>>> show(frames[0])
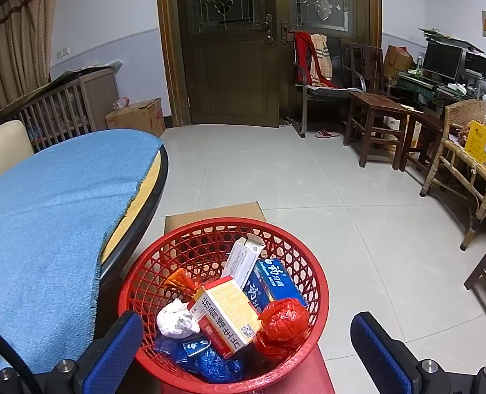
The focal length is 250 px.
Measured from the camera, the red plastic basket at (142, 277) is 30 cm away.
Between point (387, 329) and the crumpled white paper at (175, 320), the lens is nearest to the crumpled white paper at (175, 320).
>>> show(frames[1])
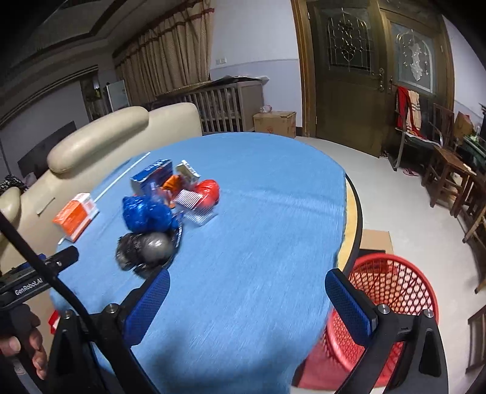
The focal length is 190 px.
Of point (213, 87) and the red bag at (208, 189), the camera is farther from point (213, 87).
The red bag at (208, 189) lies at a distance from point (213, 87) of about 207 cm.
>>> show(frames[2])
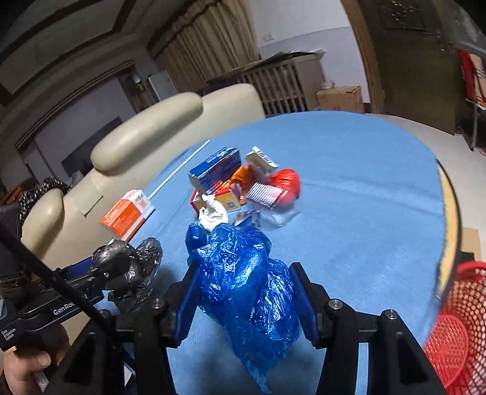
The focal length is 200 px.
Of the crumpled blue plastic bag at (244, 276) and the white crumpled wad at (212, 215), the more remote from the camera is the white crumpled wad.
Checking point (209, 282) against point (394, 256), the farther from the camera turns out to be point (394, 256).
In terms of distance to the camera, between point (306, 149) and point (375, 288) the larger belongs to point (306, 149).
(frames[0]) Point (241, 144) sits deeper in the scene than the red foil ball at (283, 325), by 185 cm.
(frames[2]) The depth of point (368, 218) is 23 cm.
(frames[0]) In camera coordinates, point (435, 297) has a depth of 77 cm.
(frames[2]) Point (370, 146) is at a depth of 36 cm.
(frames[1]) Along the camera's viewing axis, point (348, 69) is 143 cm out.
